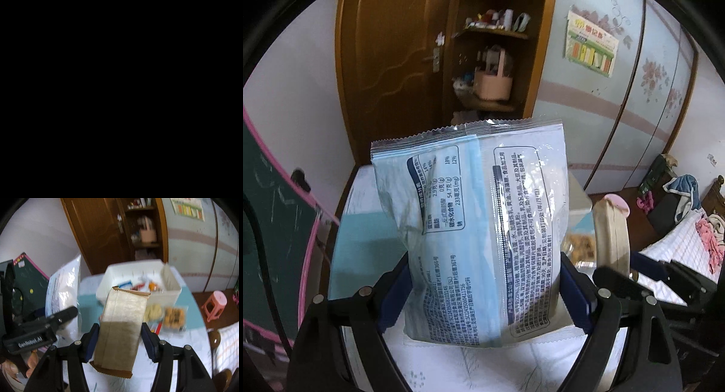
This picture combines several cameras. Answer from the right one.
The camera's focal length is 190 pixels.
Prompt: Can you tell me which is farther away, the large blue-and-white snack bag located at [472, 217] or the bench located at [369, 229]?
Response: bench

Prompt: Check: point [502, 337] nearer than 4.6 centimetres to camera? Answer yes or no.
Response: no

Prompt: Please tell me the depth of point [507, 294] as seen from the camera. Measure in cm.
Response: 8.4

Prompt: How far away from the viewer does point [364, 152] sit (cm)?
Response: 141.2

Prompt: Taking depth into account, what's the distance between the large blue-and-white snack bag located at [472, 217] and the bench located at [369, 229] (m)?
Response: 0.365

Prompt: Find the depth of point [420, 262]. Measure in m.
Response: 0.088

